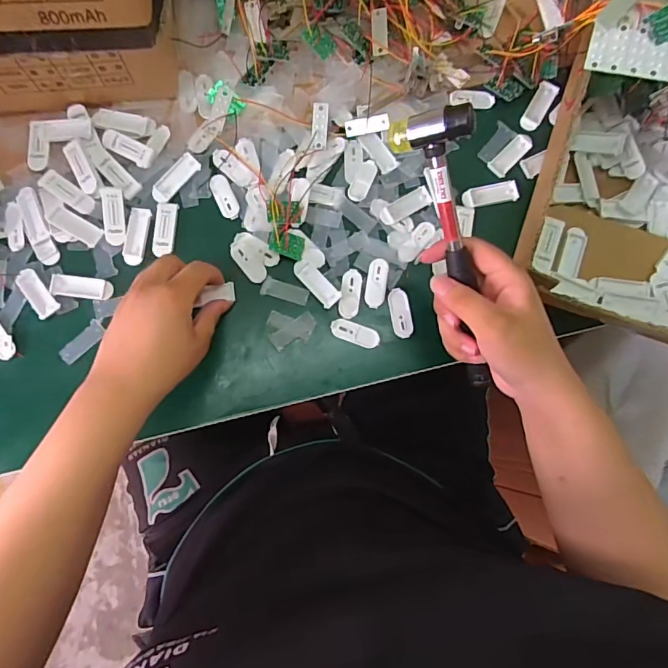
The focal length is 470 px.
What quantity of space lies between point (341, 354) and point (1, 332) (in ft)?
1.10

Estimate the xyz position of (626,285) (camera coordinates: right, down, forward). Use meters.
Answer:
(0.299, -0.050, 0.490)

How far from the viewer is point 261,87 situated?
494mm

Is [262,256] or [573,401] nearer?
[573,401]

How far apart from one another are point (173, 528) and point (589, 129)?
2.093 feet

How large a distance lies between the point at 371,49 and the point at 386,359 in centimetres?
32.4

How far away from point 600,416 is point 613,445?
0.03 meters

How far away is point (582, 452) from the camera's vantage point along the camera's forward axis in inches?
15.03

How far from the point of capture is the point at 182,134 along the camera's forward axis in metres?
0.49

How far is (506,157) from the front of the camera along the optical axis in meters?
0.51

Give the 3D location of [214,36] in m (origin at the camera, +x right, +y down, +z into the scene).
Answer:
(-0.129, -0.320, 0.502)

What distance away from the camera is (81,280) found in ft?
1.55

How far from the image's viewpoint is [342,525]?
41.7 centimetres

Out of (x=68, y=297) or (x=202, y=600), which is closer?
(x=202, y=600)

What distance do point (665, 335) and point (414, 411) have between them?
29.0cm

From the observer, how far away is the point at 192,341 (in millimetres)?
409

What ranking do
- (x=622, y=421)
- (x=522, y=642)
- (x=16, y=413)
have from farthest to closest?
(x=622, y=421)
(x=16, y=413)
(x=522, y=642)

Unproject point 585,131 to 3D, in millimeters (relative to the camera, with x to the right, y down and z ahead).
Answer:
(265, -213, 502)

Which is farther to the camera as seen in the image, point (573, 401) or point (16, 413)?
point (16, 413)

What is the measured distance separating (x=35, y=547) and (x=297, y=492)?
0.21 metres

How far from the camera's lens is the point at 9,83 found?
1.437ft

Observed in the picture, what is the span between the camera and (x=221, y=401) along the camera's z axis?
458mm

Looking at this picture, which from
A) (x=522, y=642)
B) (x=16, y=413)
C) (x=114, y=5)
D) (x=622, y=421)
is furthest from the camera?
(x=622, y=421)
